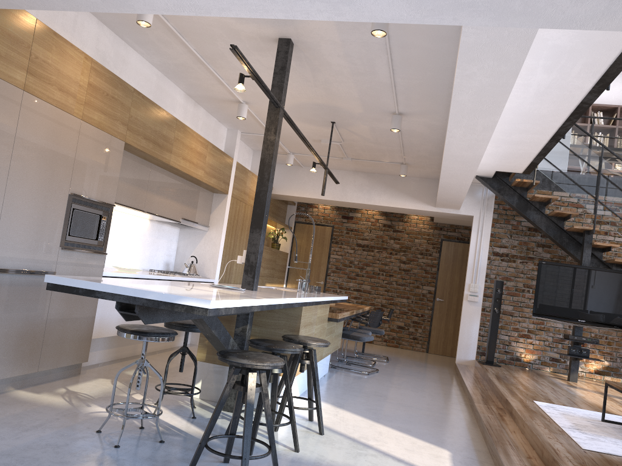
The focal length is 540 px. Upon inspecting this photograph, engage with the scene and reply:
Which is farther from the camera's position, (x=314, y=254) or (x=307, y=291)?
(x=314, y=254)

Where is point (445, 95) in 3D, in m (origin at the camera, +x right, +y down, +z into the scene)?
(1.22, -1.32, 4.87)

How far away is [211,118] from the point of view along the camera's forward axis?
663cm

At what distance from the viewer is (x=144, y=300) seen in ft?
7.76

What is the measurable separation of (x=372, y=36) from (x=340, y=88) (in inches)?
45.9

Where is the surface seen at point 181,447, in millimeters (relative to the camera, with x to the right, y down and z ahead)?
(-738, 1181, 3081)

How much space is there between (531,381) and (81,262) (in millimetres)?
5247

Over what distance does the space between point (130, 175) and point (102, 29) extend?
4.36 ft

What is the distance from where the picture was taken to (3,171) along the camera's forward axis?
3.37 m

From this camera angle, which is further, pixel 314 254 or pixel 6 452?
pixel 314 254

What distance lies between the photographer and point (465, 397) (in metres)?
5.96

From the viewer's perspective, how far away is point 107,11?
8.96ft

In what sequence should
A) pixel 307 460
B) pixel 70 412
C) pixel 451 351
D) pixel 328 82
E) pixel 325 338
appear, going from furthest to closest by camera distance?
pixel 451 351, pixel 325 338, pixel 328 82, pixel 70 412, pixel 307 460

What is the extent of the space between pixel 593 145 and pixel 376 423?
6.08 m

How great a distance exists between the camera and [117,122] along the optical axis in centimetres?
447

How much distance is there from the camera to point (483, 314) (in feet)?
26.6

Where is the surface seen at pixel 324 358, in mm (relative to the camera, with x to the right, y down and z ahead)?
(143, 1290, 5902)

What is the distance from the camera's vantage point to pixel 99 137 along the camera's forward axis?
4.27m

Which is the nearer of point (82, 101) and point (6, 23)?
point (6, 23)

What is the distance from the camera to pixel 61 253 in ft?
13.1

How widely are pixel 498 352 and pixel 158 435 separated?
6.05 metres

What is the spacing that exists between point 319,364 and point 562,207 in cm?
471

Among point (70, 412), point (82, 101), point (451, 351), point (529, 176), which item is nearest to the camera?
point (70, 412)
